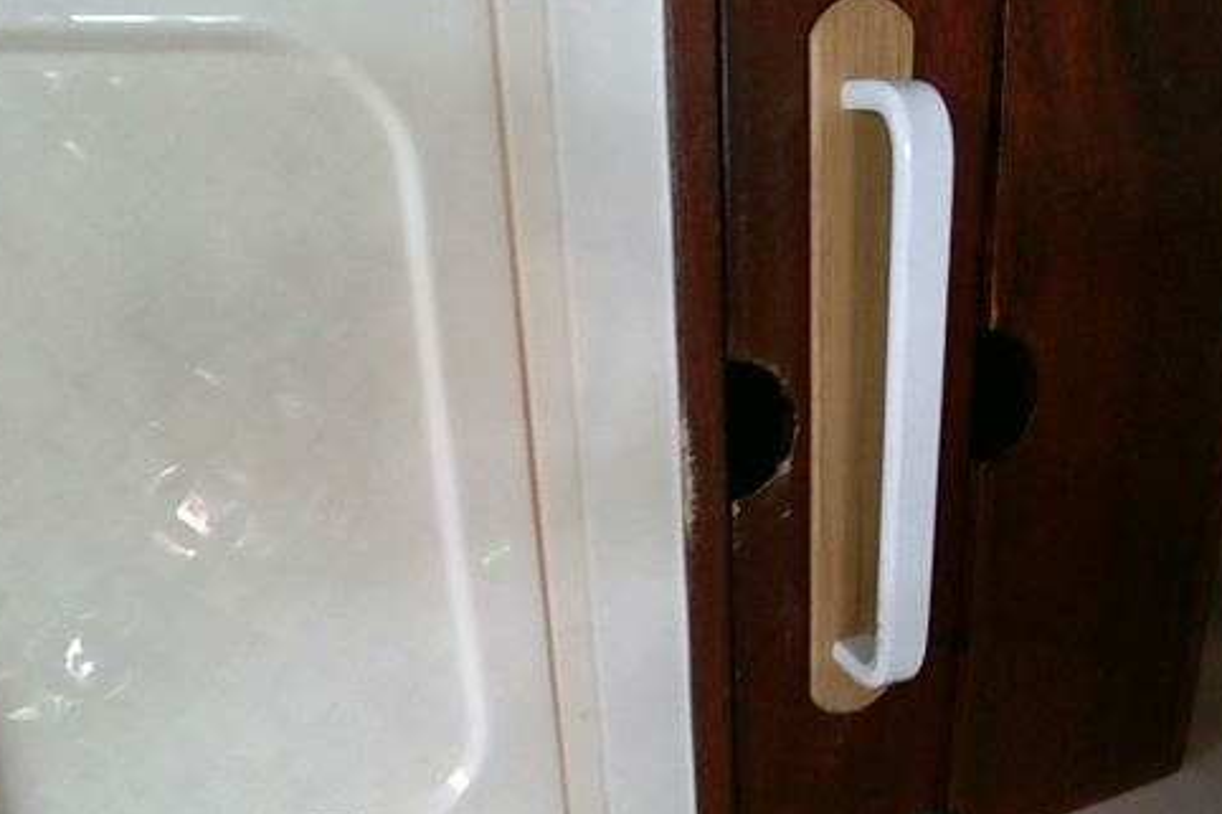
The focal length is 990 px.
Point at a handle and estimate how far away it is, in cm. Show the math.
Pixel: (886, 655)
Edge pixels: (887, 683), (898, 82)
Size in pixels = √((898 - 887)² + (683 - 82)²) = 601 px
Real size ≈ 16.0 cm
Depth = focal length × real size / size in pixels = 990 × 16.0 / 601 = 26.4 cm
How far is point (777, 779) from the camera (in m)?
0.323
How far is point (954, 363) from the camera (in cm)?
29.1
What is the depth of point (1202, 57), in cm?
28.5
